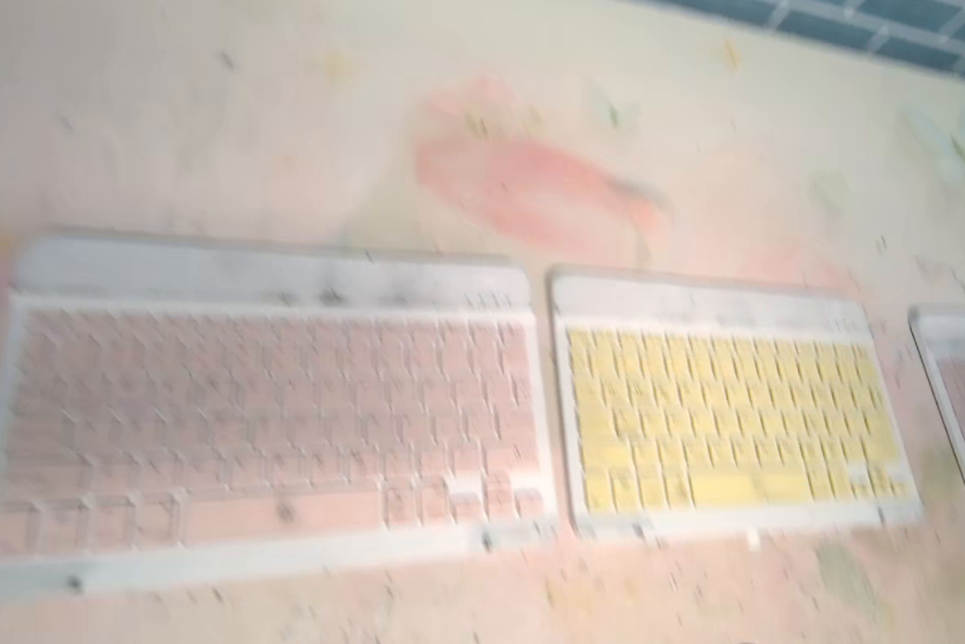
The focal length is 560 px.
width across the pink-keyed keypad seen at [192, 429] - 0.099 m
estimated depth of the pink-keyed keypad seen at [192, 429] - 0.250 m
